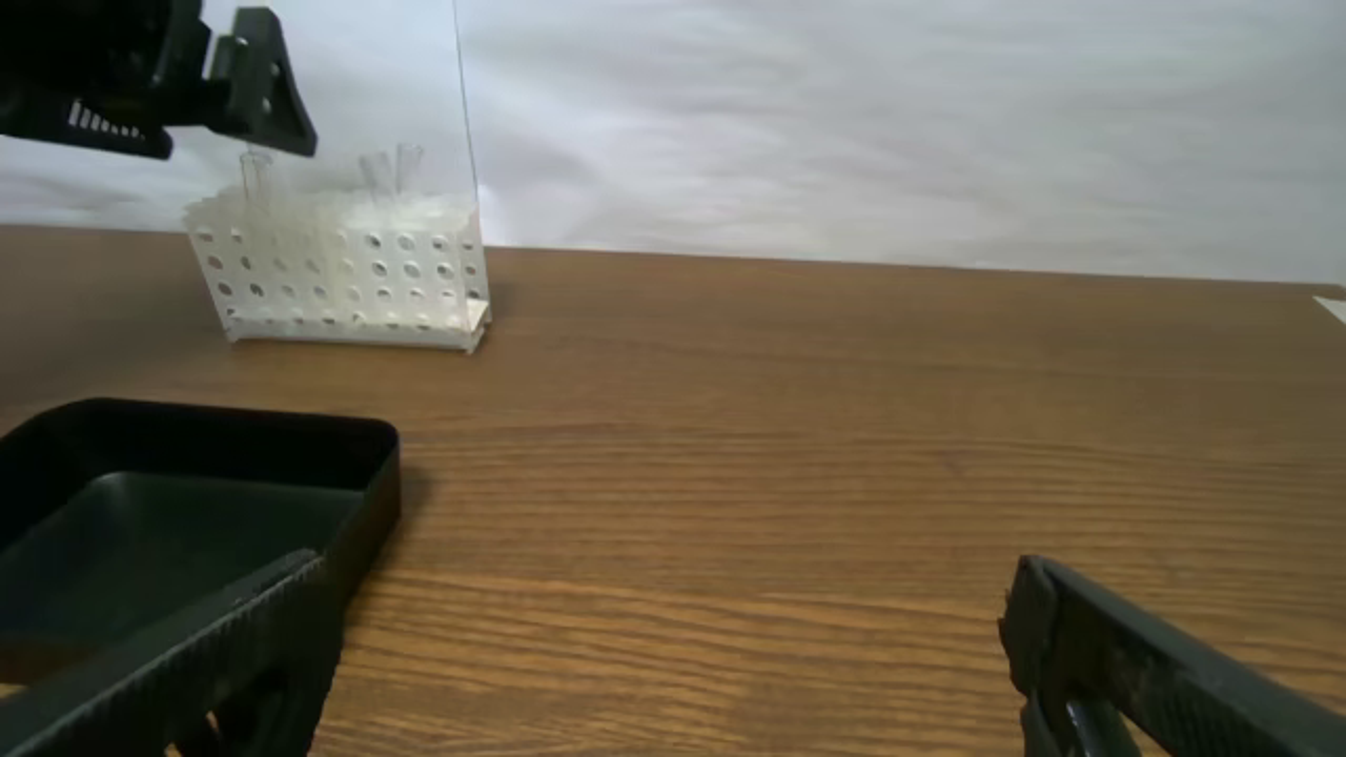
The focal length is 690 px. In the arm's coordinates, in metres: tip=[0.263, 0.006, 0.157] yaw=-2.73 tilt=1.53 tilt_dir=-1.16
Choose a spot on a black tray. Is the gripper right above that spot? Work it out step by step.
Black tray: at (165, 495)
Going straight down, the gripper lands: below the image
Offset right in the image ≈ -0.257 m
Offset up in the image ≈ 0.196 m
Image right, in the arm's axes = (cos(yaw), sin(yaw)) = (cos(-2.73), sin(-2.73)) = (-0.916, -0.400)
Image up, in the arm's axes = (-sin(yaw), cos(yaw)) = (0.400, -0.916)
Move = offset right × image right + offset up × image up = -0.257 × (-0.916, -0.400) + 0.196 × (0.400, -0.916) = (0.314, -0.077) m
Target = tip + move = (0.263, 0.006) + (0.314, -0.077) = (0.577, -0.071) m
Distance to move = √(0.314² + (-0.077)²) = 0.323 m
Lined up (within 0.02 m)? 0.323 ≥ 0.02, so no
